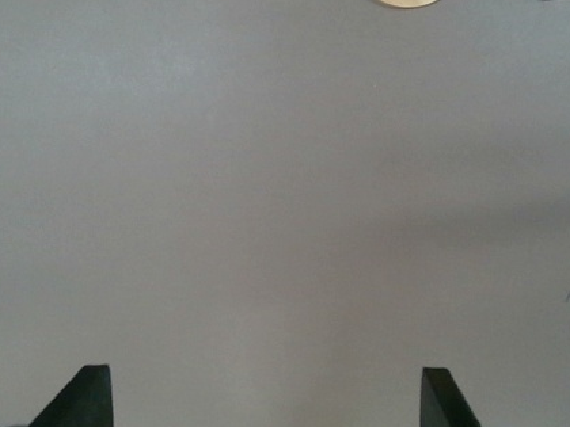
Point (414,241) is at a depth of 64.6 centimeters.
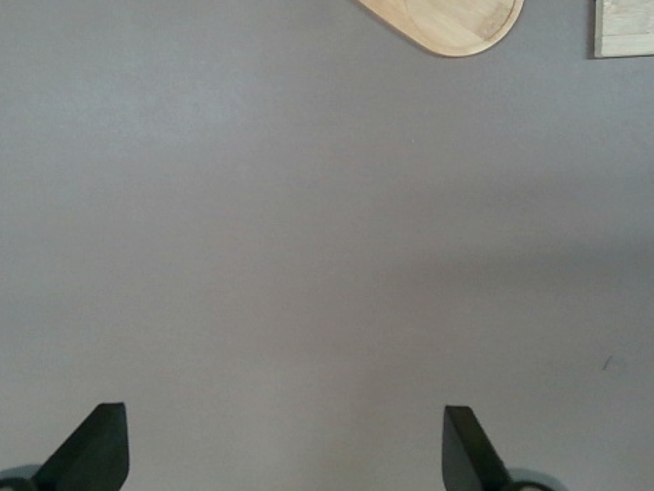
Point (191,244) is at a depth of 63.5 centimeters.
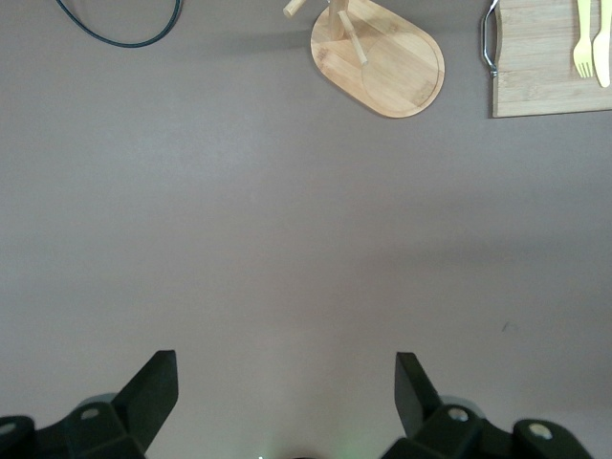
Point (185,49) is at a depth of 58.4 centimeters.
